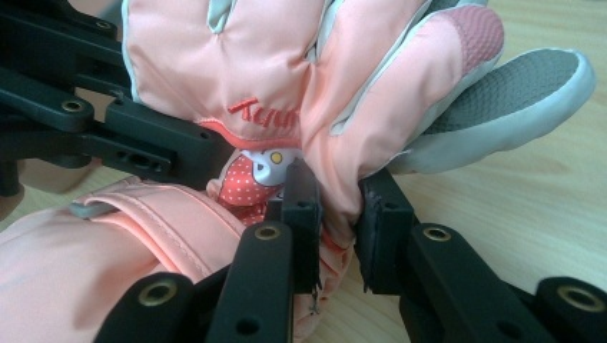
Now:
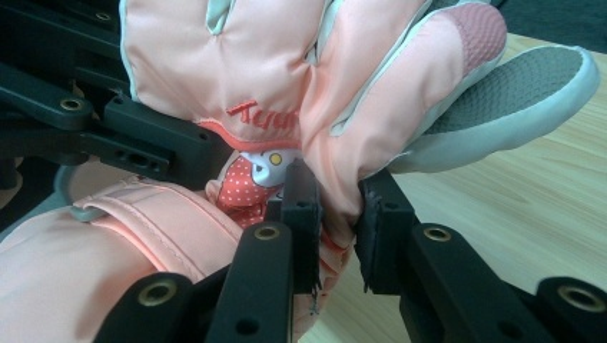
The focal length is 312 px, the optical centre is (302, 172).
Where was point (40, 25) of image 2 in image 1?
moved
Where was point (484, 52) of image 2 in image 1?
moved
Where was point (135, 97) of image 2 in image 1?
moved
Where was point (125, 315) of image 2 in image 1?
on the gripper
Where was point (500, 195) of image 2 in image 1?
hidden
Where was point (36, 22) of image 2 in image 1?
moved
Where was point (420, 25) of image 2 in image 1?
moved
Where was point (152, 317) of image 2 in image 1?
on the gripper
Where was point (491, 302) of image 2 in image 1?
on the gripper
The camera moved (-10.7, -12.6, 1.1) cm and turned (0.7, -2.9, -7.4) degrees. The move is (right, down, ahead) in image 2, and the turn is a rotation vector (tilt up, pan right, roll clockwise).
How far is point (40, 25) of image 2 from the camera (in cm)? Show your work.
In image 1: it moved, so can't triangulate
Estimated depth ≈ 10.7 cm
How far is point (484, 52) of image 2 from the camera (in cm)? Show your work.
In image 1: it moved, so can't triangulate
Estimated depth ≈ 7.2 cm
